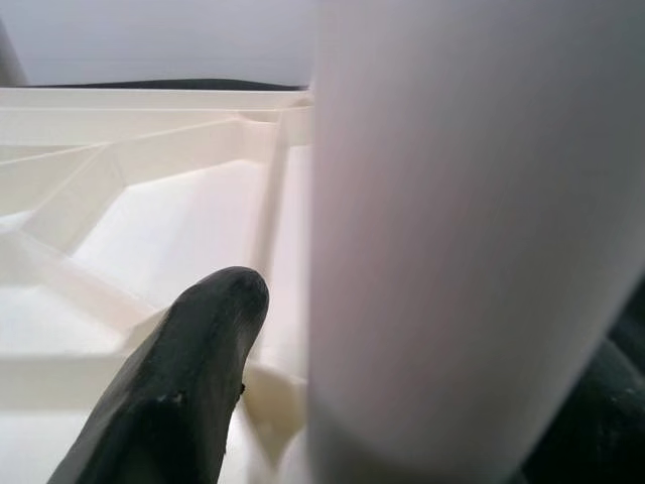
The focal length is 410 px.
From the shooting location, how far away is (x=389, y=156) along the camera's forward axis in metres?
0.051

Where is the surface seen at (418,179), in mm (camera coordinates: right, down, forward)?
(11, -7, 49)

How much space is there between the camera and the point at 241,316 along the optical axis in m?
0.078

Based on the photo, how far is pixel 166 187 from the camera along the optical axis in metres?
0.262

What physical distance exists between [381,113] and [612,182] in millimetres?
29

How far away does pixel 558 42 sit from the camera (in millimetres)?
41

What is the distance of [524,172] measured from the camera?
45mm

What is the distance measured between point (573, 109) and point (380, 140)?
21mm

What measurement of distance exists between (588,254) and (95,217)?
0.786 feet

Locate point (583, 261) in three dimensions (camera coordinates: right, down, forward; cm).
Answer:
(3.9, 0.4, 6.0)

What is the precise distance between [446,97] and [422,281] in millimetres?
22

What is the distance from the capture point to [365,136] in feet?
0.175

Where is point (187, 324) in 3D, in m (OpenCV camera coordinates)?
(-0.023, 0.015, 0.068)

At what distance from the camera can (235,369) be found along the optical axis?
0.075 metres

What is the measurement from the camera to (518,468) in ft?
0.203

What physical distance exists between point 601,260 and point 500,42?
0.165 ft

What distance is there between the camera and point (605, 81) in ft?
0.135
